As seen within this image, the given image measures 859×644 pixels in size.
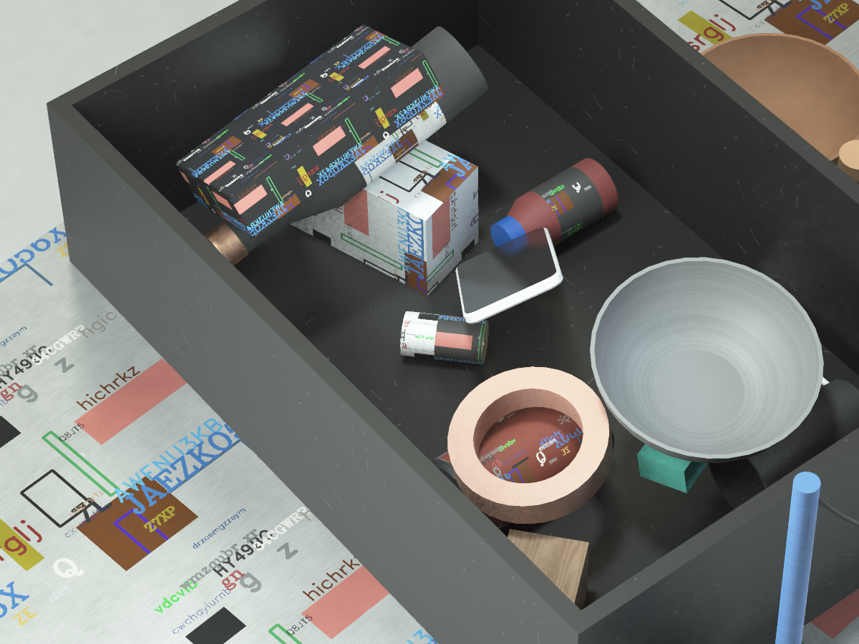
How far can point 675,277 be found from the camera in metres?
2.260

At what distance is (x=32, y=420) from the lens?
7.758 feet

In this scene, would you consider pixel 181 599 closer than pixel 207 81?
Yes

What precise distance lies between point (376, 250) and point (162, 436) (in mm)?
222

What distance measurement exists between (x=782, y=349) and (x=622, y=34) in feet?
0.986

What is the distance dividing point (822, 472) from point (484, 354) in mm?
357

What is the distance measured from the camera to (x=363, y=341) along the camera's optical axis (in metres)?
2.405

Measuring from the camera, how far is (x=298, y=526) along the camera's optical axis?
2297 millimetres

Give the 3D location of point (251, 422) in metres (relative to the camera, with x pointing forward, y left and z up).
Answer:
(2.316, 0.127, -0.072)

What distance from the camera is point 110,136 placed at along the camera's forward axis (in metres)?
2.386

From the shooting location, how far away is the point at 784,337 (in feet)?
7.392

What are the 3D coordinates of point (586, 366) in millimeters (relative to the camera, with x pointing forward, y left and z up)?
(2386, -116, -32)

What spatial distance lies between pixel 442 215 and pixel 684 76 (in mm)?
205

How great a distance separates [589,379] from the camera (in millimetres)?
2378

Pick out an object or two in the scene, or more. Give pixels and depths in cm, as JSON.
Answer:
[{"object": "bowl", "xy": [706, 359], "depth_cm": 226.5}, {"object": "box", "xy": [310, 129], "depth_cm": 227.9}]

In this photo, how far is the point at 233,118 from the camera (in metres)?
2.466

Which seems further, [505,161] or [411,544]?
[505,161]
